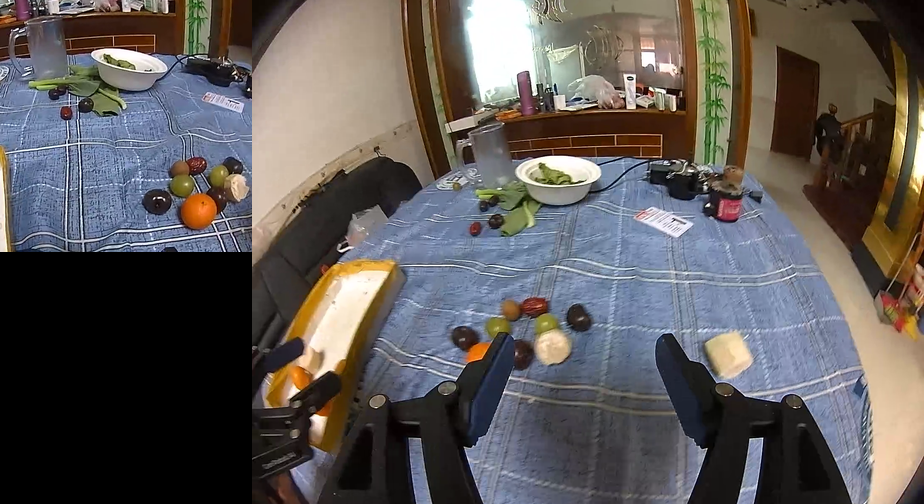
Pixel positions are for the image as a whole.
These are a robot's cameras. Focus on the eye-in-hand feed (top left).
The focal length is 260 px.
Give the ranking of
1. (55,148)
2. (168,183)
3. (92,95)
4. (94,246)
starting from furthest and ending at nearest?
1. (92,95)
2. (55,148)
3. (168,183)
4. (94,246)

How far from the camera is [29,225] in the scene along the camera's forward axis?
0.22 m

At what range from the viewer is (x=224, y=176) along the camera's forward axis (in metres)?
0.27

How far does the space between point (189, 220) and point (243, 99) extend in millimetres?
383

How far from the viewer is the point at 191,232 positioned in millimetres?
227

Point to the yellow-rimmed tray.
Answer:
(4, 201)

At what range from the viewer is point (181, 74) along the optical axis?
0.60m

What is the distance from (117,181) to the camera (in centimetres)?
28.0

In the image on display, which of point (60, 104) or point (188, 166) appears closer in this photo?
point (188, 166)

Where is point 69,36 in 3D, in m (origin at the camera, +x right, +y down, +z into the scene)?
(-0.237, -0.416, 1.100)

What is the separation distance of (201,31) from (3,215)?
1.38 meters

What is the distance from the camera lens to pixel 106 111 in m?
0.41

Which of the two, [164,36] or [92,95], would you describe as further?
[164,36]

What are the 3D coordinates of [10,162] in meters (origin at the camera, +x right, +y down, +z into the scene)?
(-0.146, 0.044, 0.300)

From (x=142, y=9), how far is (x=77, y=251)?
3.903ft

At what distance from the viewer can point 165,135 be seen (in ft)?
1.20

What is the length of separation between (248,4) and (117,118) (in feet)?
15.73

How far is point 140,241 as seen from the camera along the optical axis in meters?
0.22
